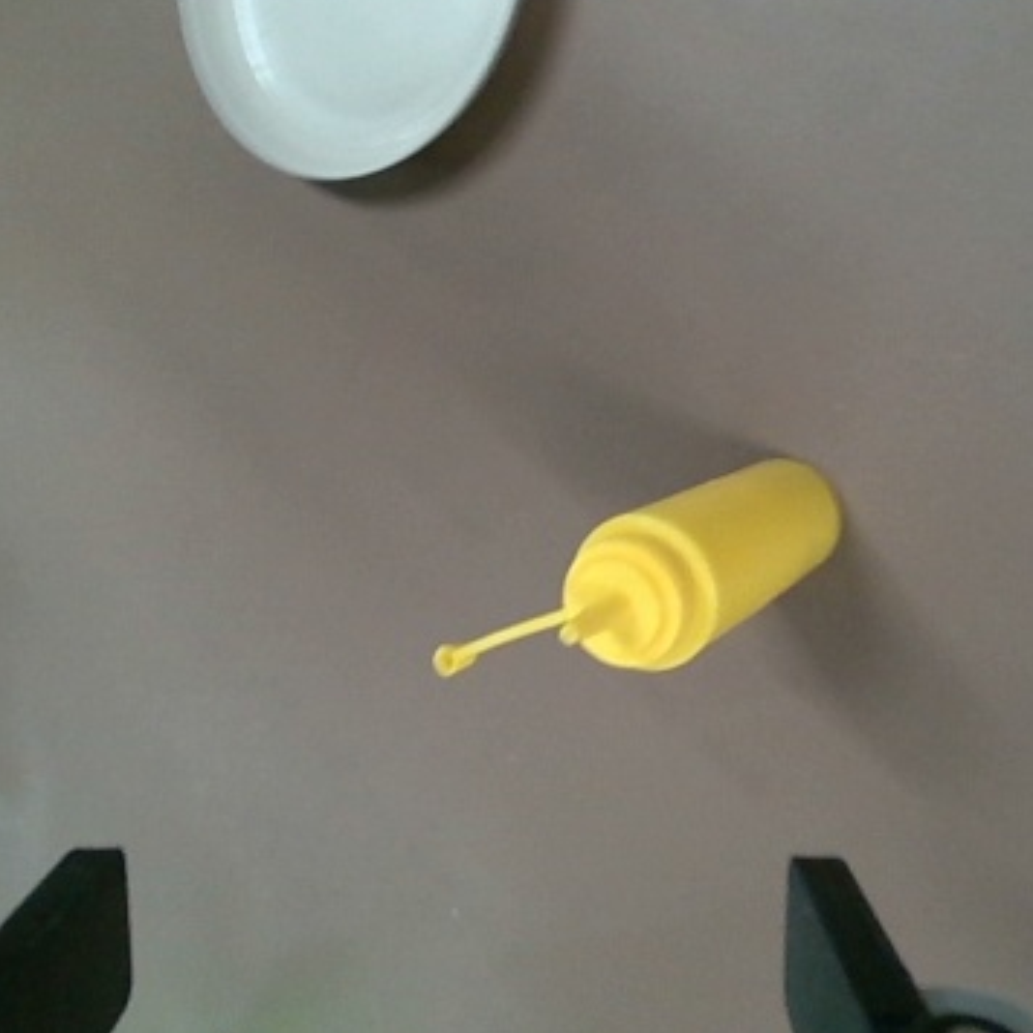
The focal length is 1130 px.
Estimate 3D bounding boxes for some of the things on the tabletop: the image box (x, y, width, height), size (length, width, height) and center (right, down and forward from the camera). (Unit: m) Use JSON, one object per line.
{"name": "yellow squeeze bottle", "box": [432, 458, 412, 218], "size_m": [0.066, 0.044, 0.159], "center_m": [0.066, 0.019, 0.378]}

